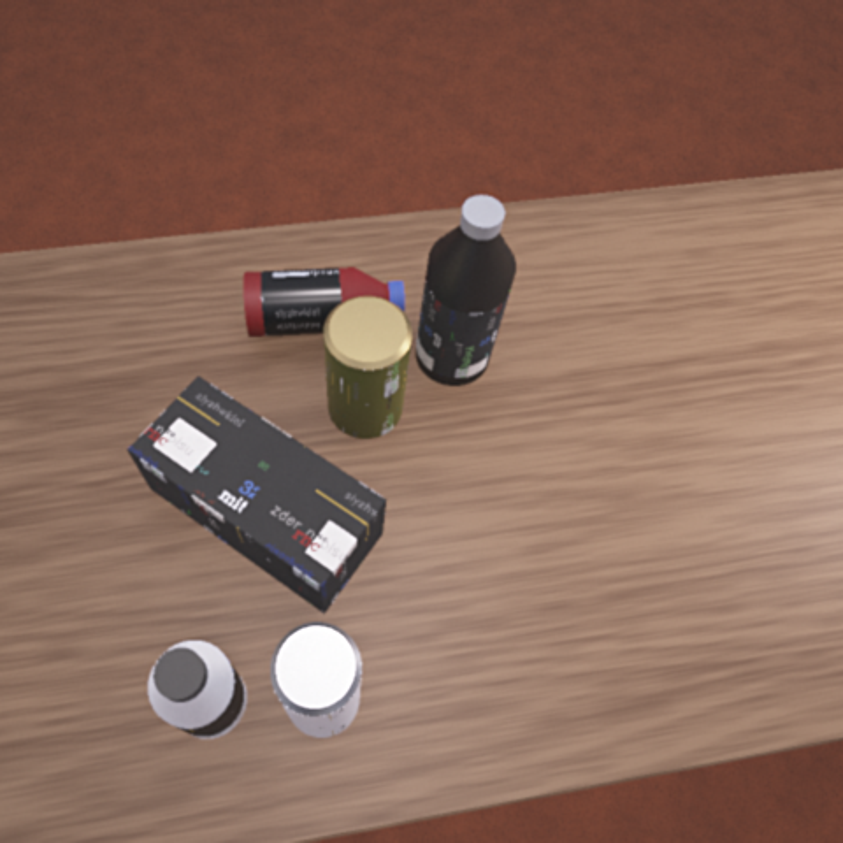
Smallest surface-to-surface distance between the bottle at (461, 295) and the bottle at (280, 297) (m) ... 0.02m
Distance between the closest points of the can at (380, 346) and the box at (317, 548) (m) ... 0.05m
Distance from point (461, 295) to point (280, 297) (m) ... 0.17m
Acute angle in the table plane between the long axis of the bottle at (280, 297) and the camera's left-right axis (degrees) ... 6°
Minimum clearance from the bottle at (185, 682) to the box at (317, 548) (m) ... 0.07m
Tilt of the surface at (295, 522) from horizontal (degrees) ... 0°
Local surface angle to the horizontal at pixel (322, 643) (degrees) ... 0°
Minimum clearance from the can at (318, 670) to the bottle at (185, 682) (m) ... 0.03m
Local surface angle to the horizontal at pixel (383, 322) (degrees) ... 0°
